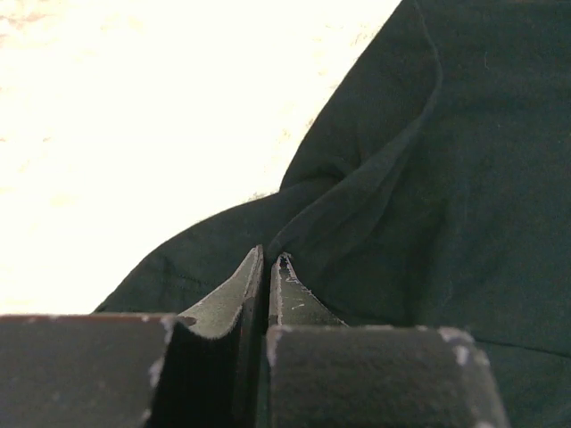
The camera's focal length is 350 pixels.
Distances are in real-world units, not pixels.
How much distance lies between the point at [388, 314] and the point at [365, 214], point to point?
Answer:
7.0 cm
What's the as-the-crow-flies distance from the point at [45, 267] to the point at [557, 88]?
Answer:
34.5 cm
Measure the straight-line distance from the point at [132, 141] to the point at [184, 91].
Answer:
4.2 cm
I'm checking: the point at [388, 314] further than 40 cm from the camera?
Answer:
no
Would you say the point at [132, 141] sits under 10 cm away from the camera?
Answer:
no
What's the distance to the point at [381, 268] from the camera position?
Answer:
22.8 cm
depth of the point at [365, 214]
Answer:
21.9 cm
